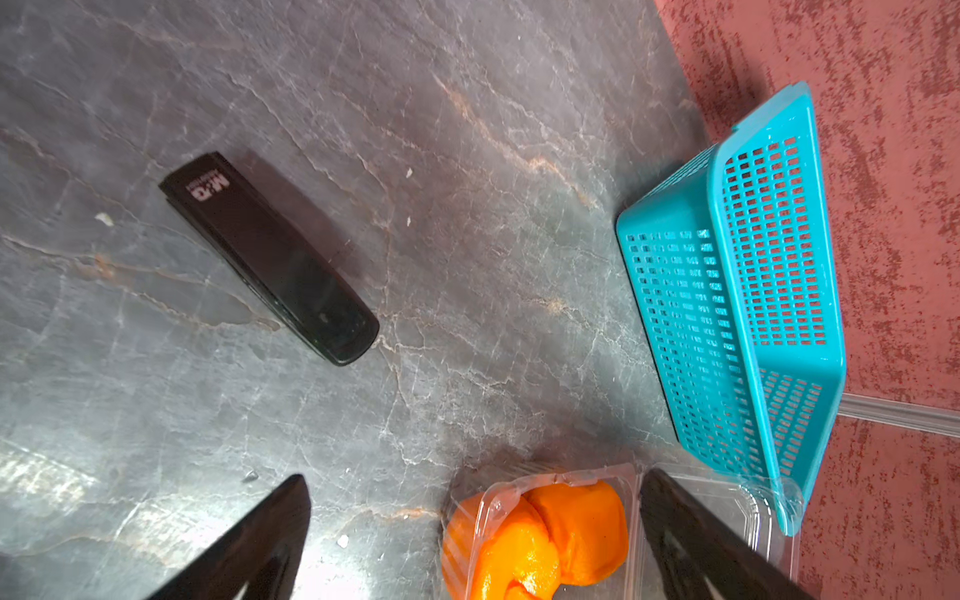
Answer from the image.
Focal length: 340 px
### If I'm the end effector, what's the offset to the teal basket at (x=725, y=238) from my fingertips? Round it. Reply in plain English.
17 cm right, 2 cm up and 16 cm forward in the gripper frame.

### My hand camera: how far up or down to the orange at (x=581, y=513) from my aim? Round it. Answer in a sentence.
Jog 14 cm down.

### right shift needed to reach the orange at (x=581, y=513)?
Yes.

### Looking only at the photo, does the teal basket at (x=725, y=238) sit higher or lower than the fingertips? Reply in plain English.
In the photo, the teal basket at (x=725, y=238) appears higher than the fingertips.

